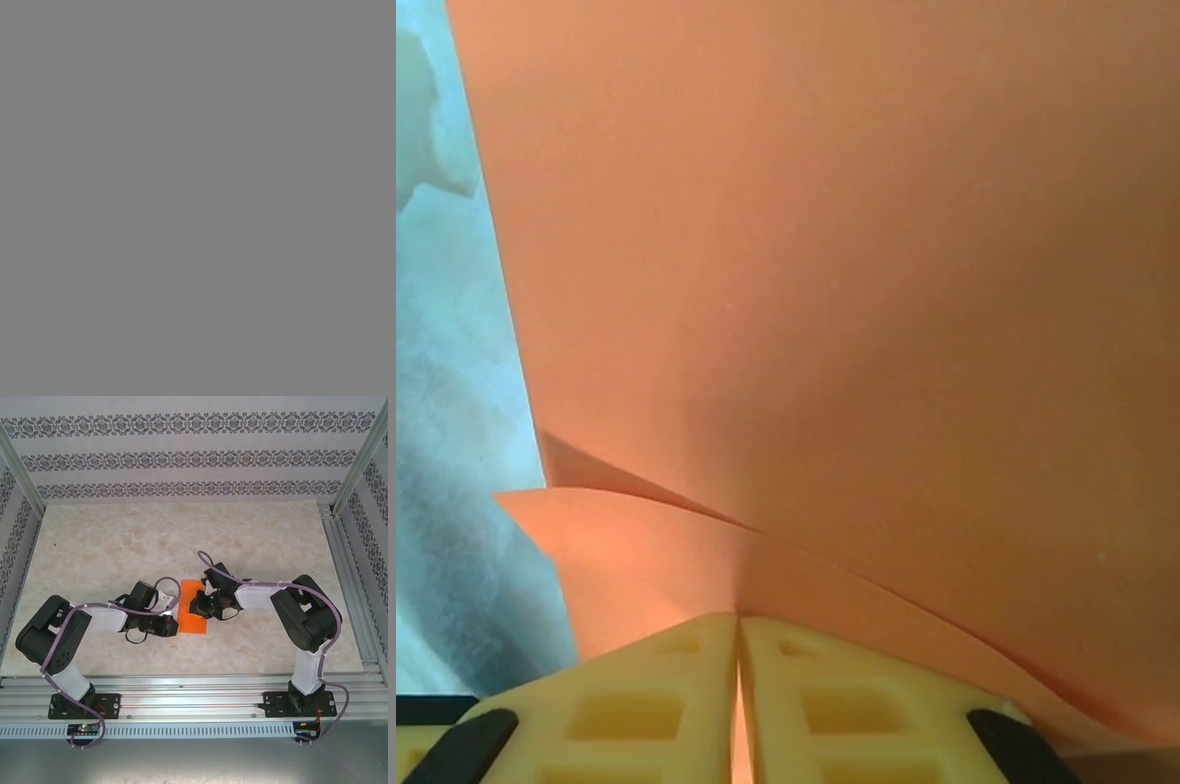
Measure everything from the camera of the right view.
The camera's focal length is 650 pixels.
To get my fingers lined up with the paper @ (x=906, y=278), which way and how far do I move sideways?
14 mm right.
